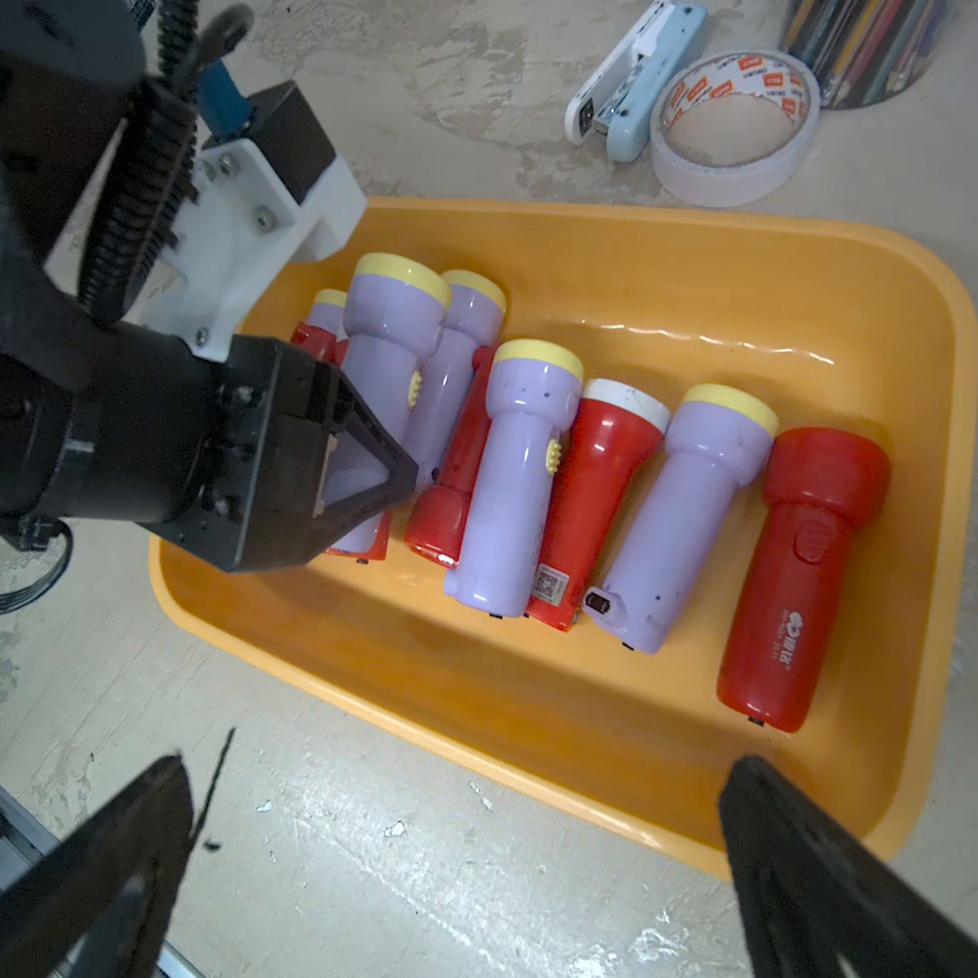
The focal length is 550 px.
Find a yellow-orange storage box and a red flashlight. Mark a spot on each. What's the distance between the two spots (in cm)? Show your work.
Yellow-orange storage box: pixel (535, 762), depth ≈ 22.7 cm
Red flashlight: pixel (803, 574), depth ≈ 23.2 cm
Offset in the image plane ≈ 13.5 cm
Depth offset = 23.2 - 22.7 = 0.5 cm
Distance = sqrt(offset in the image plane^2 + depth offset^2) = sqrt(13.5^2 + 0.5^2) = 13.5 cm
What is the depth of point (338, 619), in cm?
32.9
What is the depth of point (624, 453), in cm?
27.3
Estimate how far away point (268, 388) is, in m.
0.17
